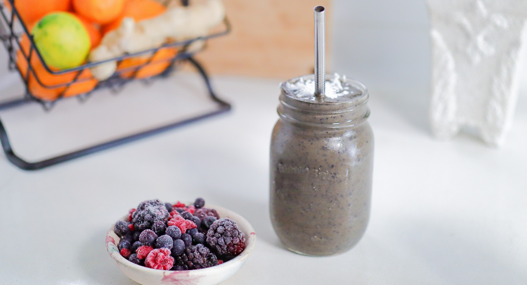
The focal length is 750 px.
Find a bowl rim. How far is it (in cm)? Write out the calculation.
Pixel: (200, 271)
Opposite edges: (110, 256), (255, 238)
Apparent size = sqrt((255 - 110)^2 + (256 - 238)^2) = 146 px
True size: about 10.9 cm
Distance from the camera = focal length * true size / apparent size = 750 * 10.9 / 146 = 56.0 cm
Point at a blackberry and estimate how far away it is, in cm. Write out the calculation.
Pixel: (195, 258)
Opposite edges: (175, 259), (215, 256)
Apparent size = sqrt((215 - 175)^2 + (259 - 256)^2) = 40 px
True size: about 2.9 cm
Distance from the camera = focal length * true size / apparent size = 750 * 2.9 / 40 = 54.4 cm
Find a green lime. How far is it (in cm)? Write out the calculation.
Pixel: (61, 40)
Opposite edges: (43, 17), (81, 63)
Apparent size = sqrt((81 - 43)^2 + (63 - 17)^2) = 60 px
True size: about 5.6 cm
Distance from the camera = focal length * true size / apparent size = 750 * 5.6 / 60 = 70.0 cm
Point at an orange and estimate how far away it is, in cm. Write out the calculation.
Pixel: (51, 78)
Opposite edges: (16, 62), (86, 92)
Apparent size = sqrt((86 - 16)^2 + (92 - 62)^2) = 76 px
True size: about 7.7 cm
Distance from the camera = focal length * true size / apparent size = 750 * 7.7 / 76 = 76.0 cm
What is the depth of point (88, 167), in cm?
76.2
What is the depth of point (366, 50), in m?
1.008
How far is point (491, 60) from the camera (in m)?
0.758
